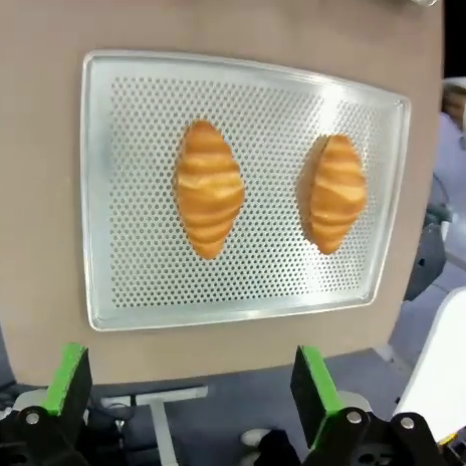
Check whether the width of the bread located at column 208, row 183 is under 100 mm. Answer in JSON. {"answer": true}
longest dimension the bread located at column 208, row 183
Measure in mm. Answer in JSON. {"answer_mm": 141}
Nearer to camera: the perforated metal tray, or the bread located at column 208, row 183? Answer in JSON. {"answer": "bread"}
